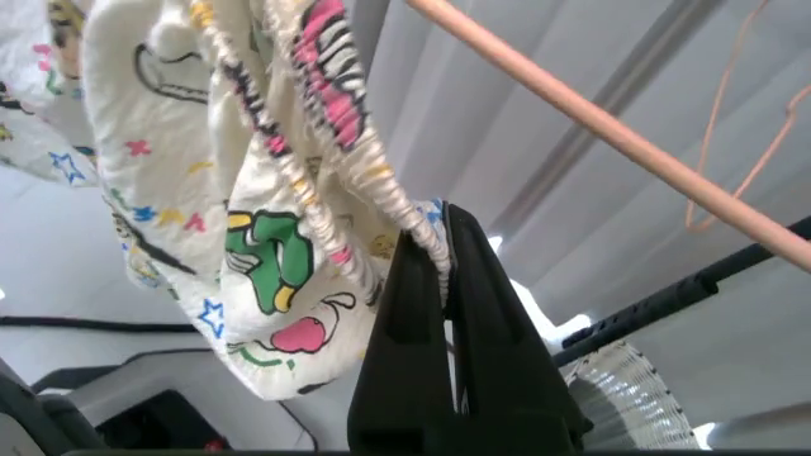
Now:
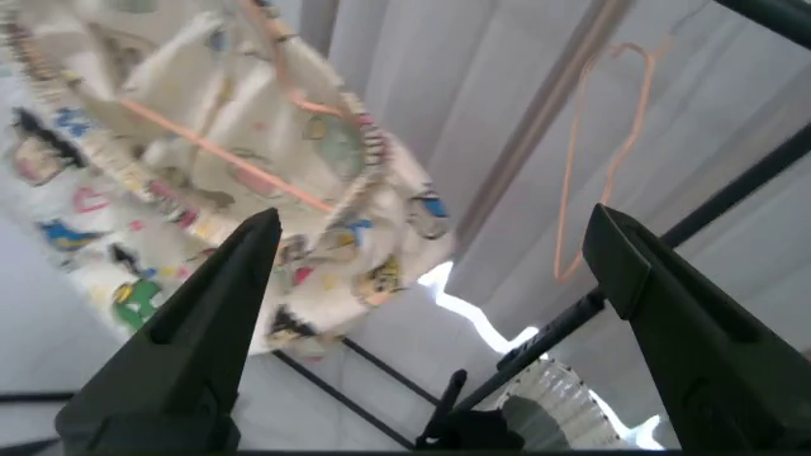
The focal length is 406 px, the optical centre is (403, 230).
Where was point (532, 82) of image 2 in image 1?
[632, 40]
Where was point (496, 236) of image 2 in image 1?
[560, 211]
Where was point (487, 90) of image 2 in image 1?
[575, 46]
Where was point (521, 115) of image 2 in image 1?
[611, 78]
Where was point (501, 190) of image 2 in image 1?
[573, 162]
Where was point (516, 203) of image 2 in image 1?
[589, 177]
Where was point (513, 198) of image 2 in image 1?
[587, 171]
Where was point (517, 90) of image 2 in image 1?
[612, 48]
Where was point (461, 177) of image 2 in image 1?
[530, 145]
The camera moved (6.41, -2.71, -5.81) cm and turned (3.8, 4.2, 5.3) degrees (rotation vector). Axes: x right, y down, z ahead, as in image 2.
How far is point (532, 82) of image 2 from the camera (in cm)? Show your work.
Match in image 1: (632, 40)
Lens distortion: small
With the camera's turn undone = (632, 40) rotated by (-3.8, -4.2, -5.3) degrees = (573, 60)
Disparity in x = 573 - 532 = 41 px
Pixels from centre = 573 - 403 = 170 px
Depth = (focal length × move right - pixels from centre × move ahead) / disparity = (406 × 6.41 - 170 × (-5.81)) / 41 = (2602.46 - (-987.7)) / 41 = 3590.16 / 41 = 87.6 cm
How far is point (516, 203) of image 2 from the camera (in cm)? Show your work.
Match in image 1: (589, 177)
Lens distortion: small
With the camera's turn undone = (589, 177) rotated by (-3.8, -4.2, -5.3) degrees = (549, 190)
Disparity in x = 549 - 516 = 33 px
Pixels from centre = 549 - 403 = 146 px
Depth = (focal length × move right - pixels from centre × move ahead) / disparity = (406 × 6.41 - 146 × (-5.81)) / 33 = (2602.46 - (-848.26)) / 33 = 3450.72 / 33 = 104.6 cm
